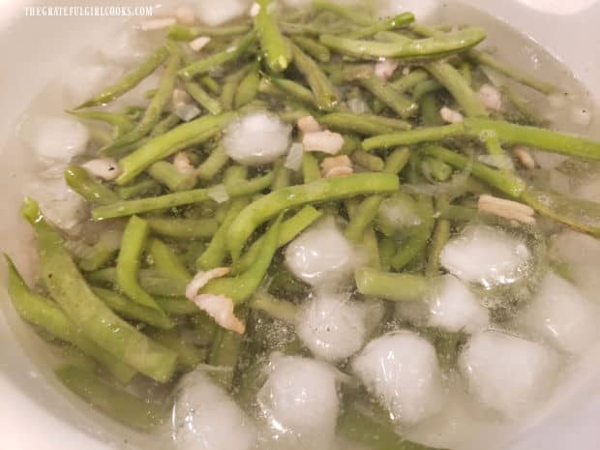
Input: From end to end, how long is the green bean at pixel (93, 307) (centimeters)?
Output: I make the green bean at pixel (93, 307) about 7.5 centimetres.
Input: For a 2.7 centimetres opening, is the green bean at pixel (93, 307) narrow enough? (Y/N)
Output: Y
